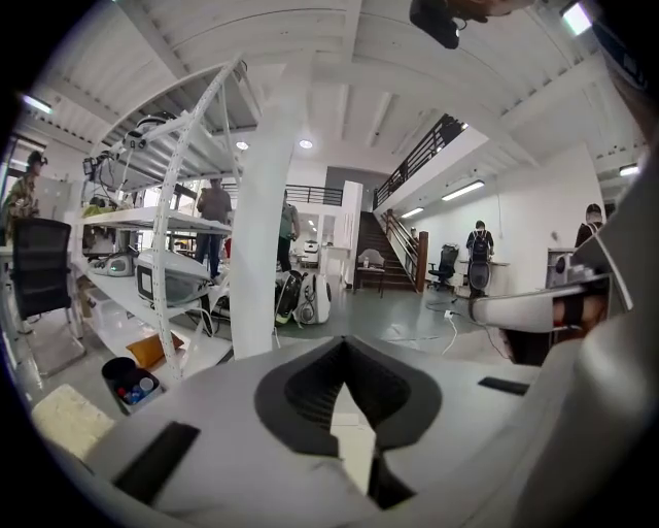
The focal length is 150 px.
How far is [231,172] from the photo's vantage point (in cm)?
84.0

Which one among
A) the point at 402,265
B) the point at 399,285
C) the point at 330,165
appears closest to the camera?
the point at 399,285

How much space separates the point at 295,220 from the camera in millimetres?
2284

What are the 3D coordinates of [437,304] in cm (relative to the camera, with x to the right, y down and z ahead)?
(144.8, 64.8, 201.1)

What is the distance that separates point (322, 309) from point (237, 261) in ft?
2.360

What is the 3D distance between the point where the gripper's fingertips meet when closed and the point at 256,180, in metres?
0.944

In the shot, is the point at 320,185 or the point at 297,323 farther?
the point at 320,185

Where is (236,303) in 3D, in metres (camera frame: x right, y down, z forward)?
(-0.571, 0.242, 0.765)

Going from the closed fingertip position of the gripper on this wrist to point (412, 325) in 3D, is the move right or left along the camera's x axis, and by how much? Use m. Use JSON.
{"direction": "right", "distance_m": 0.685}

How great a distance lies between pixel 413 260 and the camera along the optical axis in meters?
3.130

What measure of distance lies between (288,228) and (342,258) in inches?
41.04

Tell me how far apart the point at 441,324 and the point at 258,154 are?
6.676 ft

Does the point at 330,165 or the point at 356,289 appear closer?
the point at 356,289

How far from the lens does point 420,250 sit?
2807 millimetres

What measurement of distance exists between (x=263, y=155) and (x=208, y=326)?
0.961m

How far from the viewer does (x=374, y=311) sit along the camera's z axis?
161.3 cm

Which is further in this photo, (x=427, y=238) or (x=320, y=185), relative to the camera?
(x=320, y=185)

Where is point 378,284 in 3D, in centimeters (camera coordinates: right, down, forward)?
(77.7, 45.5, 292.8)

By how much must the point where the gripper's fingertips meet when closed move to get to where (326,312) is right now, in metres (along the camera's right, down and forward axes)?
(-0.099, 0.373, 1.113)

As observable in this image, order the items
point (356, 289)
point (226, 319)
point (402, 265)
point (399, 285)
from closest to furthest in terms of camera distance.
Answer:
point (226, 319)
point (356, 289)
point (399, 285)
point (402, 265)

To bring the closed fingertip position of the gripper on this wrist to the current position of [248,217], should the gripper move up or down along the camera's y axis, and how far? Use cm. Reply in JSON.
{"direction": "up", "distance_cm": 29.1}

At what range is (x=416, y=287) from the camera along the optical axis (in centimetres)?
283.8

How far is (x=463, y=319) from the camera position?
141.7 cm

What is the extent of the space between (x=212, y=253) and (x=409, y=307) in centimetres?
275.4

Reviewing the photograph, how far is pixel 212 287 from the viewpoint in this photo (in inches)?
30.24

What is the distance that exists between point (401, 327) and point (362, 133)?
6.435 meters

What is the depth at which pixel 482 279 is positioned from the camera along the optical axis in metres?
1.884
